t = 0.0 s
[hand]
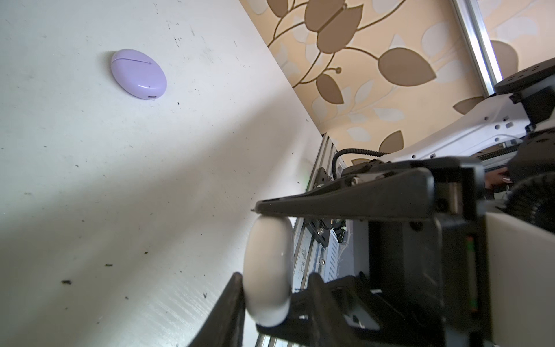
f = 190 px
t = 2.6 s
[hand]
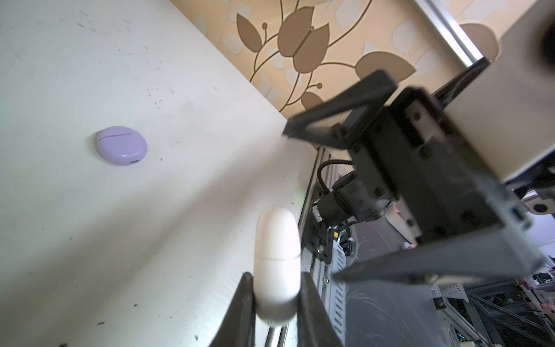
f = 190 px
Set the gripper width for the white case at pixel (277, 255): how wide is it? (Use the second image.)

A grasp on the white case at pixel (277, 255) requires a jaw opening of about 1.9 centimetres.

